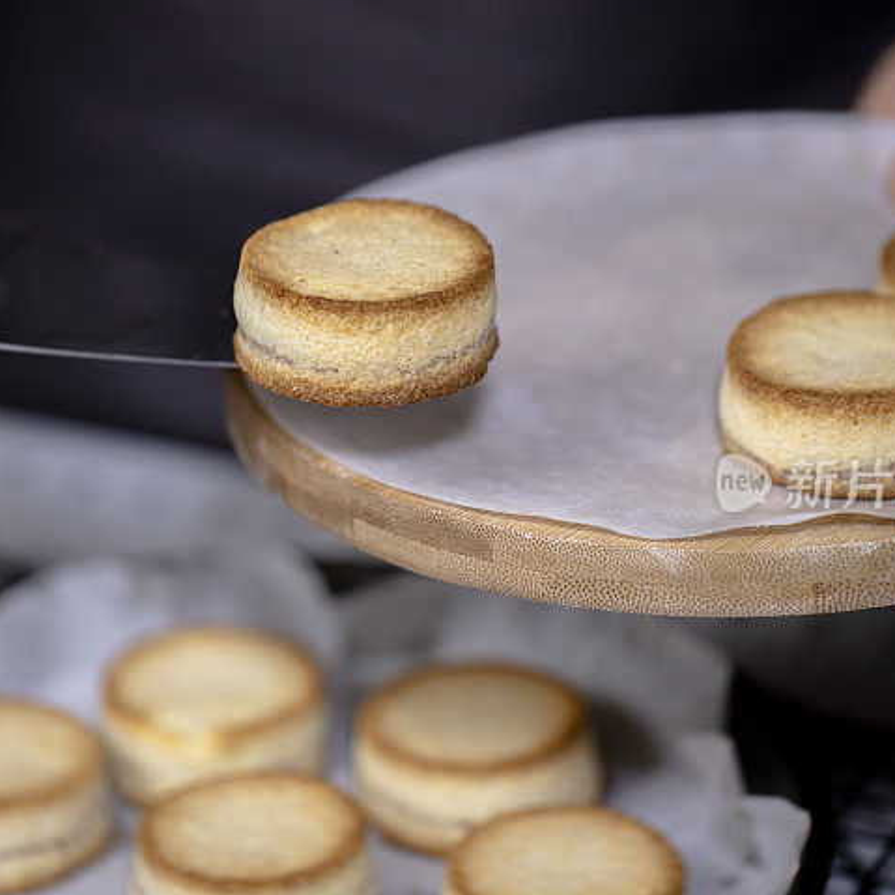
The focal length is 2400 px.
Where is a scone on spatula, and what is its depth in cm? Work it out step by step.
Pixel: (367, 303)
Endpoints: (234, 311), (496, 298)
Size in the image = √((496 − 234)² + (311 − 298)²) = 262 px
True size ≈ 5.9 cm
Distance from the camera = focal length × true size / size in the image = 2400 × 5.9 / 262 = 54.0 cm
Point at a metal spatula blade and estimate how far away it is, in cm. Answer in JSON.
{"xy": [34, 292], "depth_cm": 56.7}
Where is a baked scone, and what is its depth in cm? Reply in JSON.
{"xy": [856, 393], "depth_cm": 53.5}
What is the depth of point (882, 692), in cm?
70.6
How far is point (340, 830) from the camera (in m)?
0.627
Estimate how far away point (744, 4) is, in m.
0.853
